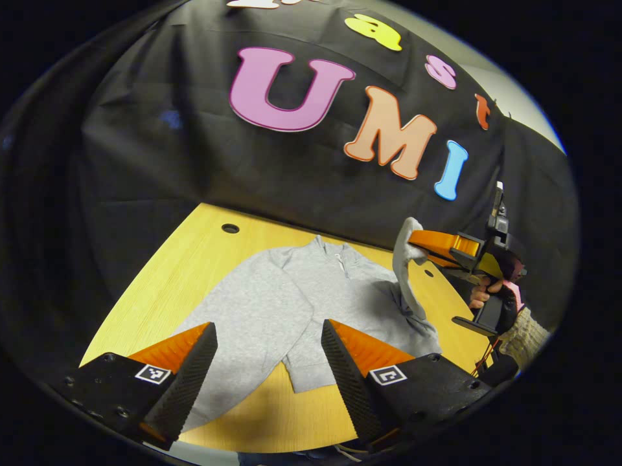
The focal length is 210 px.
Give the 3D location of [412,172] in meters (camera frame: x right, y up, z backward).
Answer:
(0.367, 0.239, -0.646)

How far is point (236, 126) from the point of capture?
1.569 feet

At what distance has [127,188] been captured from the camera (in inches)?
15.92

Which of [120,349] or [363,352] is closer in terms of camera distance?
[363,352]

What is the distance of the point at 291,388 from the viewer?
21.3 centimetres

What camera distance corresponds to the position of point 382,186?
660 millimetres

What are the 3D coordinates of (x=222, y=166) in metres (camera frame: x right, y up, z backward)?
(-0.252, 0.228, -0.540)

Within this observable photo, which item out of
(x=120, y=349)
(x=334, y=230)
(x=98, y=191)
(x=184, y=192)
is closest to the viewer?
(x=120, y=349)

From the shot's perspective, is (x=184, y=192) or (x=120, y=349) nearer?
(x=120, y=349)

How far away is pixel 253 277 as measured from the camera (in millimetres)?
400

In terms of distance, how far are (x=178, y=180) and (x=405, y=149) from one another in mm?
736

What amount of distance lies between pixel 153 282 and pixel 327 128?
0.603 metres

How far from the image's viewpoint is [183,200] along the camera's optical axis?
22.04 inches

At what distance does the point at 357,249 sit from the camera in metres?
0.735

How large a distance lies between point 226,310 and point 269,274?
140mm

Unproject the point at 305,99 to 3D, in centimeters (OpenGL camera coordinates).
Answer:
(0.6, 41.6, -46.1)

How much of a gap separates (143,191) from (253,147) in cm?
35.9

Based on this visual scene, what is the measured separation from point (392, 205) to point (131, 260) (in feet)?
3.098

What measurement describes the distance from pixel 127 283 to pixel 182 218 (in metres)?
0.370

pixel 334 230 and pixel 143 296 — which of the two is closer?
pixel 143 296

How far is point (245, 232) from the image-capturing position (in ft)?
1.835

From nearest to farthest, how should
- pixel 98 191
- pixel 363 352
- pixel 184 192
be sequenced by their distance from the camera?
pixel 363 352
pixel 98 191
pixel 184 192

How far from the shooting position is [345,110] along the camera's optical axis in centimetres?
49.9
